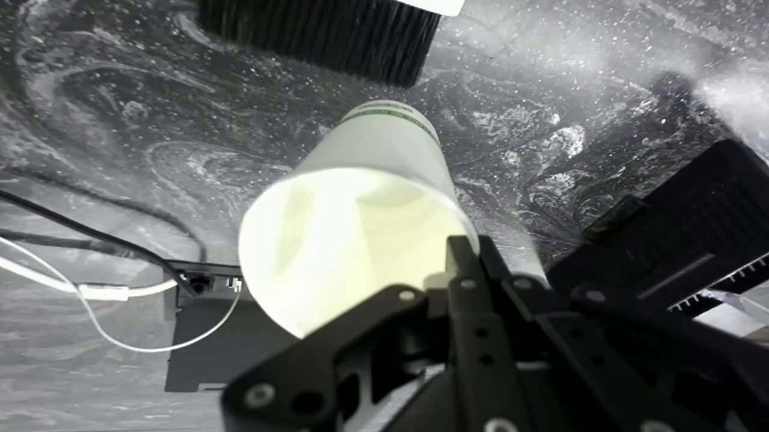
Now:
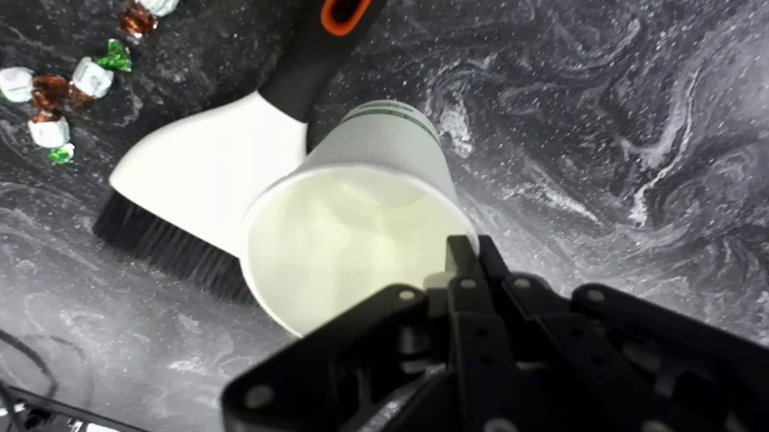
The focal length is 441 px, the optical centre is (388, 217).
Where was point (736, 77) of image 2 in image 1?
out of view
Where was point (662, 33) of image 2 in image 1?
out of view
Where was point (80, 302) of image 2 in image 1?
[205, 141]
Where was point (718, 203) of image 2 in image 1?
out of view
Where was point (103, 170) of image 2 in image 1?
out of view
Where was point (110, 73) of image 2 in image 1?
out of view
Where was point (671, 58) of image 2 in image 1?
out of view
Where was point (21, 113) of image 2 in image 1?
out of view
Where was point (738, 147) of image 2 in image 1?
out of view
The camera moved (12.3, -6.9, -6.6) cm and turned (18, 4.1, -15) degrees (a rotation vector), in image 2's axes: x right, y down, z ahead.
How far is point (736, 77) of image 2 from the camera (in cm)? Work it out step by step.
Match in image 1: out of view, so can't triangulate
Depth by eye ≈ 29.5 cm
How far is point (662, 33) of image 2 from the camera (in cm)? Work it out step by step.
Match in image 1: out of view, so can't triangulate
Depth by eye ≈ 28.1 cm
